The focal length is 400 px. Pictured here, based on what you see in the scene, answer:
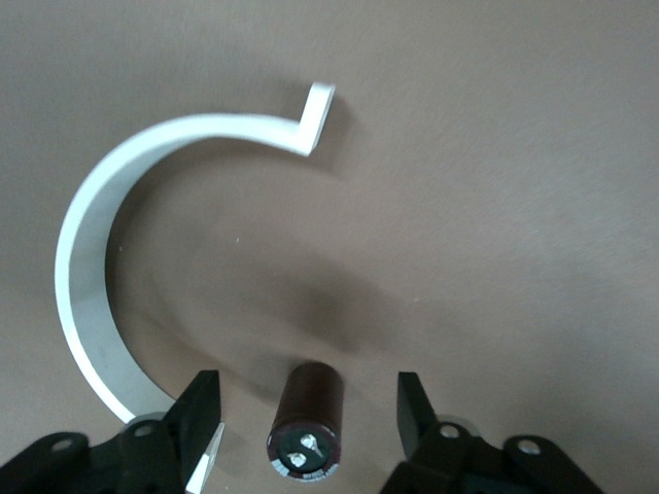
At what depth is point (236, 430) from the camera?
0.673ft

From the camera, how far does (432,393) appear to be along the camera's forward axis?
7.55 inches

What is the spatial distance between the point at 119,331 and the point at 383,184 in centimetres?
14.7

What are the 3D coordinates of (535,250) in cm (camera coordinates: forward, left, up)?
(17.2, -8.8, 0.0)

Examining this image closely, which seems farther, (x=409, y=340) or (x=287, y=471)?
(x=409, y=340)

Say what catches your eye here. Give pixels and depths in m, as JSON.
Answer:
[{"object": "capacitor", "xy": [306, 420], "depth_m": 0.149}, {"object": "white curved bracket", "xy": [88, 268], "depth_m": 0.177}]

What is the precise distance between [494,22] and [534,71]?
2.5 centimetres

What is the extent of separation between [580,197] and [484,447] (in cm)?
11.2

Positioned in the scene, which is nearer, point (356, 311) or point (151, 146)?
point (151, 146)

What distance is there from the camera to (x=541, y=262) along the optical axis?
0.567 ft

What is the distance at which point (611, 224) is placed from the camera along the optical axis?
16.7 centimetres

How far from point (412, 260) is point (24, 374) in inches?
8.20

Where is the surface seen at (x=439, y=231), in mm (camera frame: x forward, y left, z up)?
(173, -46, 9)

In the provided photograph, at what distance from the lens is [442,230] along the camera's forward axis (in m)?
0.173

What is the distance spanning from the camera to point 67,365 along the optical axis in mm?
204

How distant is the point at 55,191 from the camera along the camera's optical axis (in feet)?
0.596

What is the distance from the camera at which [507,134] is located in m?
0.161

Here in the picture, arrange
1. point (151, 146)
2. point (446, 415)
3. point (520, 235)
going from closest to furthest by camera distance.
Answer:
1. point (151, 146)
2. point (520, 235)
3. point (446, 415)
